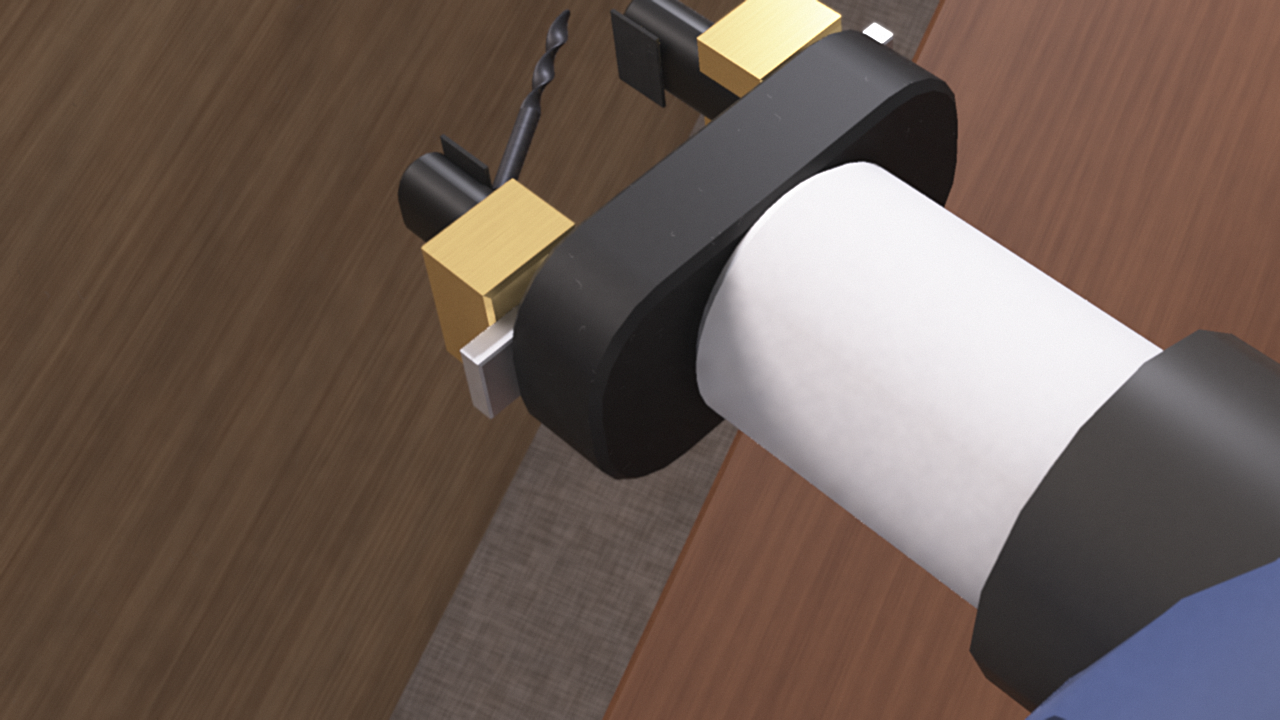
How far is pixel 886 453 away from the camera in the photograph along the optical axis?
397 millimetres

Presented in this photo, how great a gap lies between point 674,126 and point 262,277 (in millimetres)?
724

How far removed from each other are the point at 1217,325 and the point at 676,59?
0.879ft

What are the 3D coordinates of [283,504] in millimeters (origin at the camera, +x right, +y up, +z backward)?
(-175, -71, -1107)

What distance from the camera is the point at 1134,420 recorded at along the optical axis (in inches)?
14.52

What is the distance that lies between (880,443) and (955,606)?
249 millimetres

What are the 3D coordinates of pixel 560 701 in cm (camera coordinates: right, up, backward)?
(-5.3, -22.8, -150.8)

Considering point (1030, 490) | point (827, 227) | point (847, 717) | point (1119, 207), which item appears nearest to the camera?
point (1030, 490)

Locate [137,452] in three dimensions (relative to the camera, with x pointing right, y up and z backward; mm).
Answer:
(-200, -37, -901)

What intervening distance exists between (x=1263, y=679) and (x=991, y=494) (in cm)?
6.7

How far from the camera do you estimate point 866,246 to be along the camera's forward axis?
40.7 centimetres

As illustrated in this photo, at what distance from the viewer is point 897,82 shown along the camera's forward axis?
0.436 metres

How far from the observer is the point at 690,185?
42.3 centimetres

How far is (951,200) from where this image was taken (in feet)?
2.282

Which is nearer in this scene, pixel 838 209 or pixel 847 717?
pixel 838 209

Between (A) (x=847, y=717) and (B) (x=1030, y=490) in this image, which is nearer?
(B) (x=1030, y=490)

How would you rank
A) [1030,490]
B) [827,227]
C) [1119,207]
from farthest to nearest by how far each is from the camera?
[1119,207], [827,227], [1030,490]

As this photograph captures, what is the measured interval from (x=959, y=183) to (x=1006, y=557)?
0.338 m

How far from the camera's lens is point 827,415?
0.404m

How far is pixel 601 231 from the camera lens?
1.370ft

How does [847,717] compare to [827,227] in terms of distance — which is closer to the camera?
[827,227]

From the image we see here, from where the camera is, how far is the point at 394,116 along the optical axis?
104.3cm
